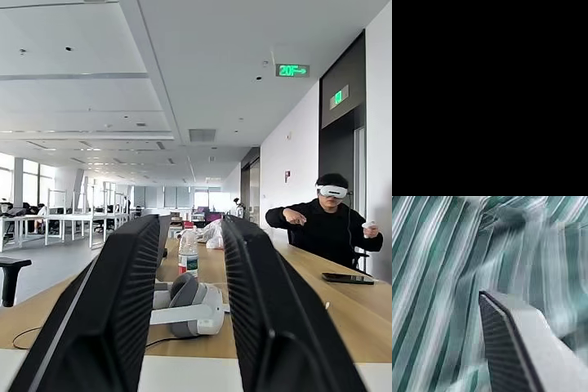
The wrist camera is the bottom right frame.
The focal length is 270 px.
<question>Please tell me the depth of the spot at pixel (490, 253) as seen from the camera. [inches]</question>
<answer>Approx. 9.9 in.</answer>
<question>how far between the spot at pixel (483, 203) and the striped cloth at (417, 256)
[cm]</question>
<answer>Approx. 8.8 cm.</answer>
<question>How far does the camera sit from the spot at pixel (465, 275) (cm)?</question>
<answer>Approx. 23.9 cm.</answer>
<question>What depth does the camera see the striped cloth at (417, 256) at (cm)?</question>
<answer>Approx. 23.6 cm.</answer>
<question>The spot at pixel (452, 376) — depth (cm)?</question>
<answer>Approx. 20.3 cm.</answer>
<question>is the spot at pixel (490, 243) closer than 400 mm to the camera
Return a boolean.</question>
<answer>True</answer>
